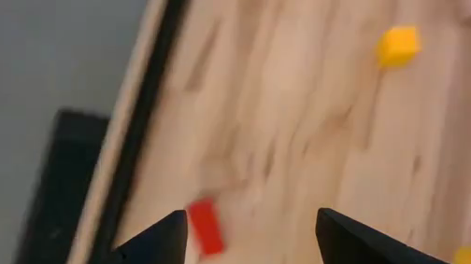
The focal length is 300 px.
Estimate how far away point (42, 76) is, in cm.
120.4
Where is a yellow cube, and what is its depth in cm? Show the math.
Position in the image: (400, 42)
Endpoints: (399, 26), (399, 65)
Apparent size = 65 − 26 = 39 px
True size ≈ 4.1 cm
Depth = focal length × true size / apparent size = 300 × 4.1 / 39 = 31.5 cm
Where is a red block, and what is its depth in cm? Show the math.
Position in the image: (200, 209)
Endpoints: (198, 201), (213, 254)
Apparent size = √((213 − 198)² + (254 − 201)²) = 55 px
True size ≈ 6.0 cm
Depth = focal length × true size / apparent size = 300 × 6.0 / 55 = 32.7 cm
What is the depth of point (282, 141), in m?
0.344
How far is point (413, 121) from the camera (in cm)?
33.2
